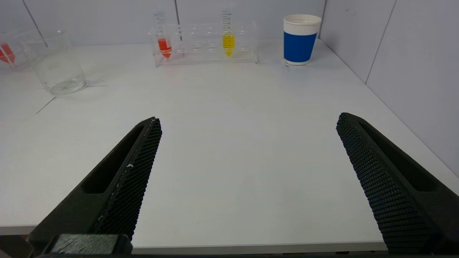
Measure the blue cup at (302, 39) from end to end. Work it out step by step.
Physical span ≈ 10.6 cm
Edge pixels: (302, 14), (302, 65)
Apparent span = 65 - 14 = 51 px
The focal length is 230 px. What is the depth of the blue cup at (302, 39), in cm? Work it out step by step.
Depth = focal length · physical span / apparent span = 230 · 10.6 / 51 = 47.8 cm
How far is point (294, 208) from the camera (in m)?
0.235
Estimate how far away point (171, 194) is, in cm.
25.3
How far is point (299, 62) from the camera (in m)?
0.508
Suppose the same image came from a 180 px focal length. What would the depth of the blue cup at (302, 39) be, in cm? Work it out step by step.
Depth = focal length · physical span / apparent span = 180 · 10.6 / 51 = 37.4 cm
